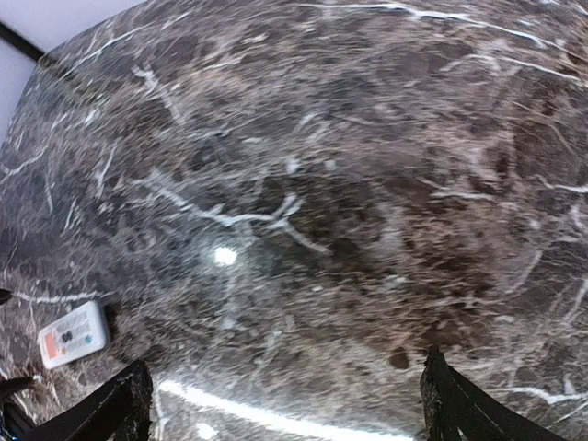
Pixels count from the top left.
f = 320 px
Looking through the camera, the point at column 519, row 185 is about 0.20 m away.
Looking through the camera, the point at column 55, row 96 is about 0.43 m away.
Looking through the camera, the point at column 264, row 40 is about 0.30 m away.
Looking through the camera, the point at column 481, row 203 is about 0.20 m away.
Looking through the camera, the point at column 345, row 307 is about 0.22 m away.
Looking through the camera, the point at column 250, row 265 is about 0.24 m away.
